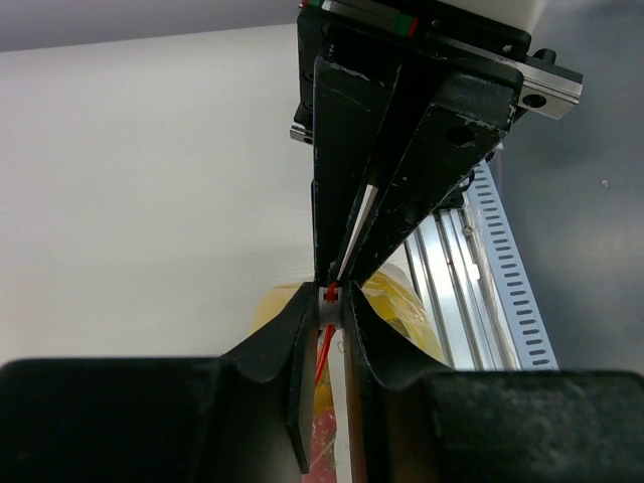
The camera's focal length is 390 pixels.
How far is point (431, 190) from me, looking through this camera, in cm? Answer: 12.5 centimetres
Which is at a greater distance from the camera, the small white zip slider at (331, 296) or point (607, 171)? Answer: point (607, 171)
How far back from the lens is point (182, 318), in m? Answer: 0.436 metres
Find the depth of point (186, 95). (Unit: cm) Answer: 56.3 centimetres
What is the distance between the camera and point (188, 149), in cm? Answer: 52.5 centimetres
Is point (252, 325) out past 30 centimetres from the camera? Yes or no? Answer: yes
